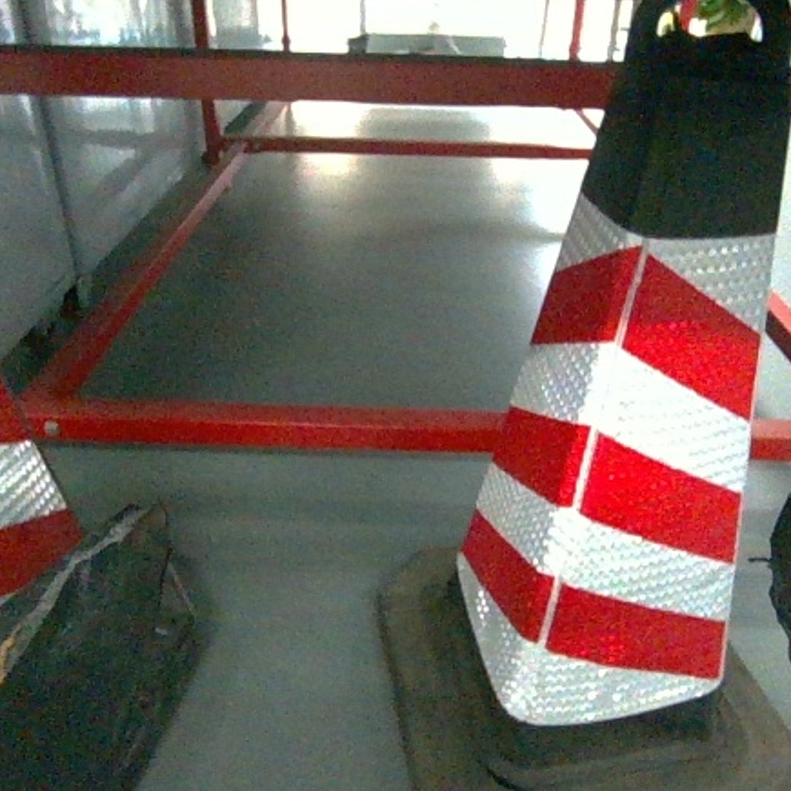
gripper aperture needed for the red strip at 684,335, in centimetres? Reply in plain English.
A gripper closing on the red strip at 684,335 needs an opening of about 5.6 centimetres.
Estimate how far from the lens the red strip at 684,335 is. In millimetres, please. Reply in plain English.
In camera coordinates, the red strip at 684,335 has a depth of 482 millimetres.
